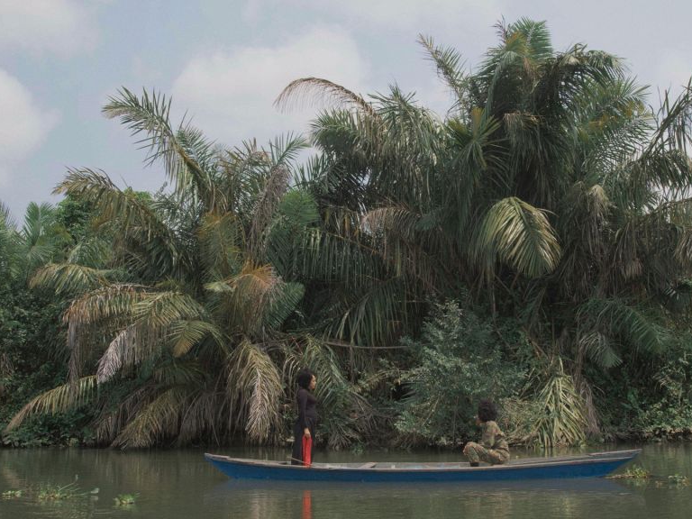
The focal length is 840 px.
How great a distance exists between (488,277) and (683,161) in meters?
4.16

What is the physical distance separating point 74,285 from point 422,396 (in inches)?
278

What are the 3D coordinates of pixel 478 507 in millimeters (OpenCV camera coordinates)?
(1345, 2529, 8460)

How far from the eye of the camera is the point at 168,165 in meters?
16.4

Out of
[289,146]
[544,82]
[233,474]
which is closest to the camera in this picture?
[233,474]

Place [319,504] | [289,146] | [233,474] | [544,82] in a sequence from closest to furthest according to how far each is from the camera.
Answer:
[319,504]
[233,474]
[544,82]
[289,146]

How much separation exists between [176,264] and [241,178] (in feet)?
7.20

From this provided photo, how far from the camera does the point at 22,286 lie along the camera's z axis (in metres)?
19.3

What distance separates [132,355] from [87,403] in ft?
11.0

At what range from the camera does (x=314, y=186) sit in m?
18.2

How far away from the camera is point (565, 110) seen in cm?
1510

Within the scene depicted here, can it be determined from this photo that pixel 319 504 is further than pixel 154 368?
No

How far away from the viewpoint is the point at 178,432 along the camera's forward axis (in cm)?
1654

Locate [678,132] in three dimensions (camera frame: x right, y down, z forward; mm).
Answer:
(5995, -2282, 14789)

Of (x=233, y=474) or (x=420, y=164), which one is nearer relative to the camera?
(x=233, y=474)

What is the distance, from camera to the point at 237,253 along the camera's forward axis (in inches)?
623

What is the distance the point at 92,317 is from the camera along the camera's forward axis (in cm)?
1459

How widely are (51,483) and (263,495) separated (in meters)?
3.29

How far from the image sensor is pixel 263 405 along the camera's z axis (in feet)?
45.7

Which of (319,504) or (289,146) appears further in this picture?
(289,146)

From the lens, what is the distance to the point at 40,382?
728 inches

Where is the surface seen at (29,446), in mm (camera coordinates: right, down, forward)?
(-6491, 3837, 17493)

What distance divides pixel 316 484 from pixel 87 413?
28.9ft
